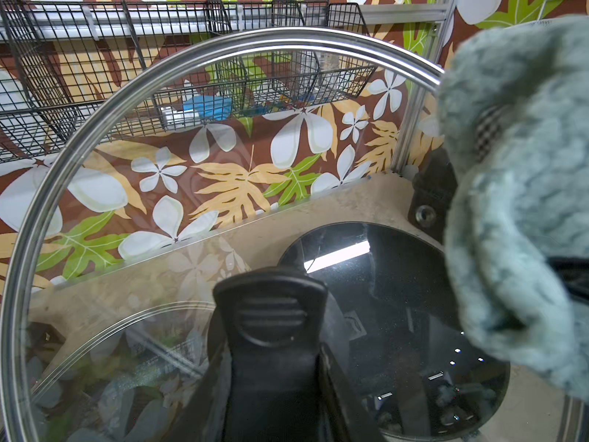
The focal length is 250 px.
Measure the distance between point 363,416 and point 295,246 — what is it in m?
0.372

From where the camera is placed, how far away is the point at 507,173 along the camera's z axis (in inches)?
2.73

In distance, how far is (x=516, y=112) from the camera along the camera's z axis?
2.94 inches

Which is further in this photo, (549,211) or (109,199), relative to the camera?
(109,199)

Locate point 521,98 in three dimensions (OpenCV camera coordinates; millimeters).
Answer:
(65, -33, 76)

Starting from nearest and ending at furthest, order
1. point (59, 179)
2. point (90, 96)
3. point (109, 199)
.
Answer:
point (59, 179) → point (90, 96) → point (109, 199)

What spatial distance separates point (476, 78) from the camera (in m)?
0.081

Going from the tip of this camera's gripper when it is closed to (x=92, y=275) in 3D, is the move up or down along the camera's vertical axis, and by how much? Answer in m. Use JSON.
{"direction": "down", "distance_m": 0.058}

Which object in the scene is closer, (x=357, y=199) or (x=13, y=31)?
(x=13, y=31)

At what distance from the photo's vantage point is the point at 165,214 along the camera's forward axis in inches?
20.90

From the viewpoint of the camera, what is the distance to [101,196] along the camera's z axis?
1.449ft

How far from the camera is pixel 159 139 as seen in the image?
0.447m

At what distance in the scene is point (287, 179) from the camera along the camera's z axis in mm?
665

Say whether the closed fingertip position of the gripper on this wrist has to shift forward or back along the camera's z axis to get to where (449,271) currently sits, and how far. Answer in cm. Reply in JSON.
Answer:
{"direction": "back", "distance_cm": 1.8}

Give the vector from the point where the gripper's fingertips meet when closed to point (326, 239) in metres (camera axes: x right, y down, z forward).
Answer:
(0.065, -0.017, 0.377)

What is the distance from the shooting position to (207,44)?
0.137 metres

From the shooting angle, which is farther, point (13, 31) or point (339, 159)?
point (339, 159)

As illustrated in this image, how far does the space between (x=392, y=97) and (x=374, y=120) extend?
0.073m

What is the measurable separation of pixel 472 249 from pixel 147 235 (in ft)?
1.956

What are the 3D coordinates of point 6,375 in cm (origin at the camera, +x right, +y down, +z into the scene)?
(-14.6, 7.3, 11.6)

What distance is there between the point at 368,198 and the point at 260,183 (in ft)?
1.006

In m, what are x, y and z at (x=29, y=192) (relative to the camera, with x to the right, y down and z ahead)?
(-0.442, -0.045, 0.380)

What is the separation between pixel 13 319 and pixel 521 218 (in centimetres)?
22.2

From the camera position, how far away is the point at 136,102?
0.448 feet

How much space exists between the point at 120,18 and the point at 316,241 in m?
0.425

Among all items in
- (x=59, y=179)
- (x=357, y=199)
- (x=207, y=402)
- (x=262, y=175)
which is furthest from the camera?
(x=357, y=199)

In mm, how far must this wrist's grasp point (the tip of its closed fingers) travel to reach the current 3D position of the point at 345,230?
402
